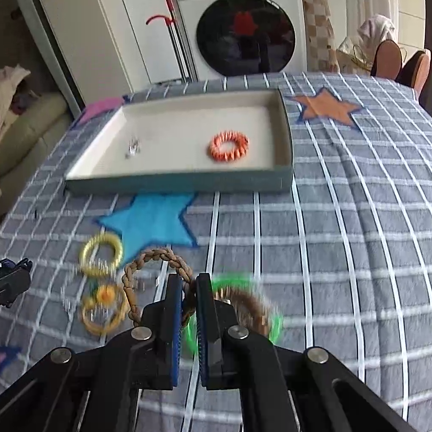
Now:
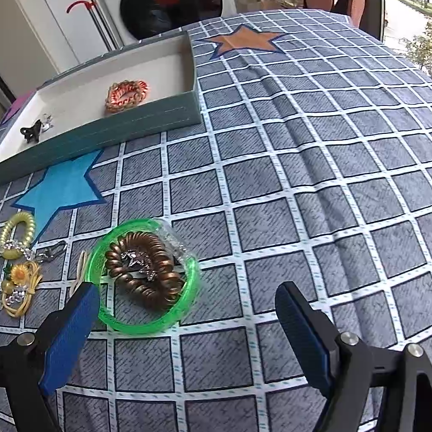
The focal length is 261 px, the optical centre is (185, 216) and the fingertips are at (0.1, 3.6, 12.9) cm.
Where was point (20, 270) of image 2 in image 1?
[107, 293]
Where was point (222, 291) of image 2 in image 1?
[294, 344]
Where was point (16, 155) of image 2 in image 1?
[109, 177]
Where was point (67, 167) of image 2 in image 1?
[159, 201]
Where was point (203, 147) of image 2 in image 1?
[291, 219]
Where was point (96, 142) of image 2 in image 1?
[192, 186]
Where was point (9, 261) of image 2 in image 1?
[90, 278]
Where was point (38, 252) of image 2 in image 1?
[127, 278]
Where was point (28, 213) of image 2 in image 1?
[115, 237]
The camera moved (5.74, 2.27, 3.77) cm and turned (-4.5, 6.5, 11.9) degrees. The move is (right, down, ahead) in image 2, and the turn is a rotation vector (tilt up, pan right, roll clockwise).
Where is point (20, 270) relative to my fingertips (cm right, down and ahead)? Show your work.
Same point in image 1: (107, 293)
Lens distortion: too large to triangulate
Depth by eye ≈ 18.7 cm
Right of the camera ≈ -14.1 cm
Down from the camera ≈ 4.6 cm
From the fingertips = (right, down, depth) - fingertips = (-14.1, 4.6, 18.7) - (0.1, 3.6, 12.9) = (-14.2, 1.0, 5.8) cm
Would the fingertips close on that exact spot? no
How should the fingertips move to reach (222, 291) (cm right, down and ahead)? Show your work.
Same point in image 1: (294, 344)
Lens distortion: too large to triangulate
Depth by eye ≈ 14.6 cm
Right of the camera = (x - centre x) × depth / focal length = (222 - 185) × 14.6 / 261 = 2.1 cm
Down from the camera = (y - centre y) × depth / focal length = (291 - 216) × 14.6 / 261 = 4.2 cm
From the fingertips = (right, down, depth) - fingertips = (2.1, 4.2, 14.6) - (0.1, 3.6, 12.9) = (2.0, 0.6, 1.7) cm
Would the fingertips close on that exact spot? maybe
